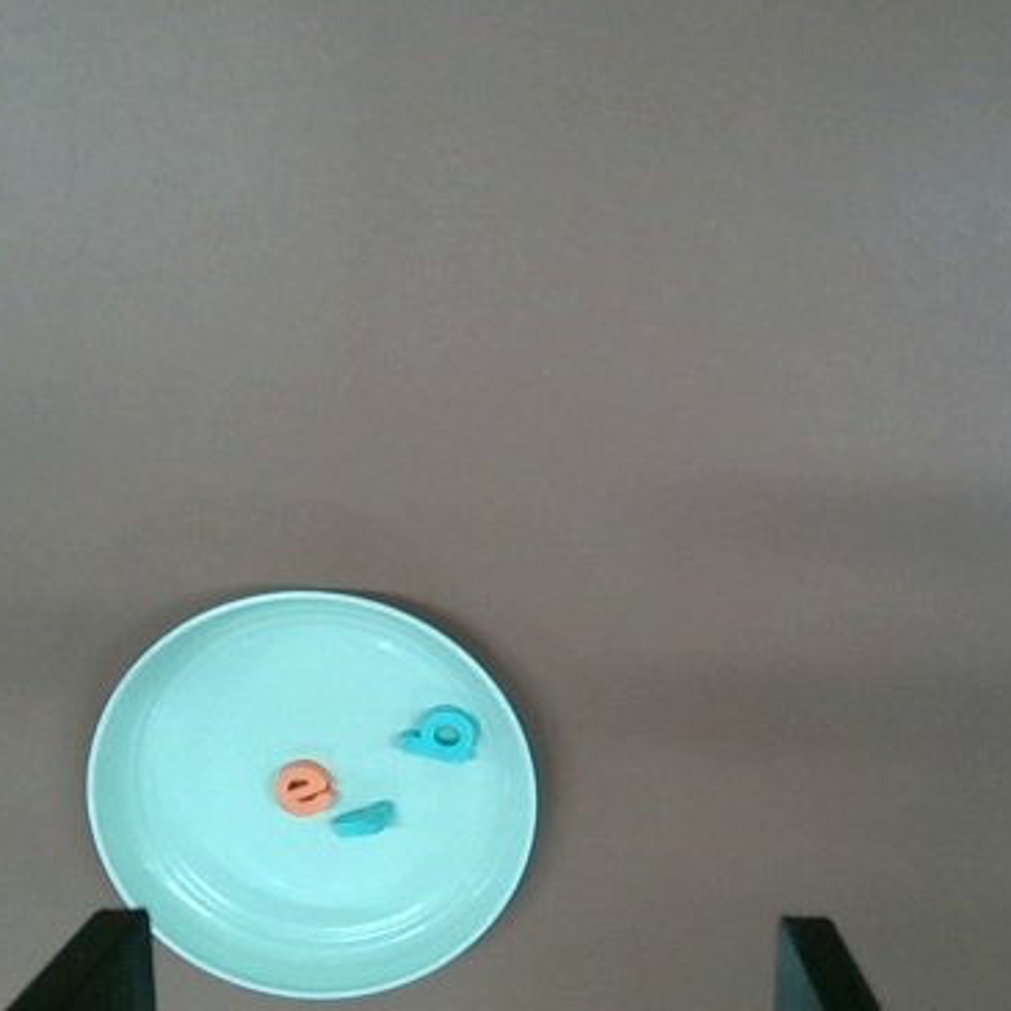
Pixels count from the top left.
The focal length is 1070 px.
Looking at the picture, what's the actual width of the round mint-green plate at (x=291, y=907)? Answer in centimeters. I'd put it at 19.7 cm.
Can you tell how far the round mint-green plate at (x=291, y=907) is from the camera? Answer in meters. Close to 0.507 m.
